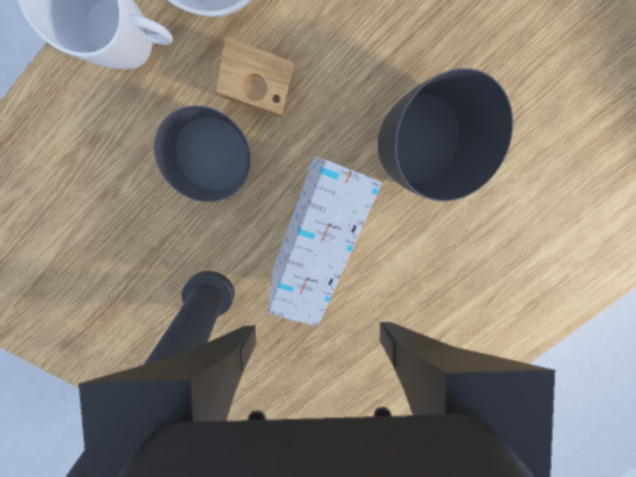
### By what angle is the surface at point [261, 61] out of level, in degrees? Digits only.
0

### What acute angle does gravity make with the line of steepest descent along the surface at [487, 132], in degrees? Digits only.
5

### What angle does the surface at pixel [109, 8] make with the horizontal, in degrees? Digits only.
0

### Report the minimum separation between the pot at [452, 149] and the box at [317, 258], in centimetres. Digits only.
4

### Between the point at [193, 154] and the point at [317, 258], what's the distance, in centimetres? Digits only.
26

